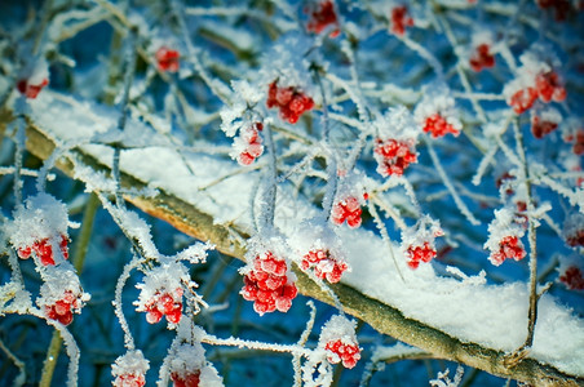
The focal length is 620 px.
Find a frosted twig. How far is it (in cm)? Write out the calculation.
Location: (451, 186)
Edges: (427, 141), (474, 225)
Size in pixels = sqrt((474 - 427)**2 + (225 - 141)**2) = 96 px
True size ~ 6.8 cm
Distance from the camera = focal length * true size / size in pixels = 620 * 6.8 / 96 = 43.9 cm
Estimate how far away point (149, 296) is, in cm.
30.7
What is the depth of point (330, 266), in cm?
29.6
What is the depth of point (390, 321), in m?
0.378
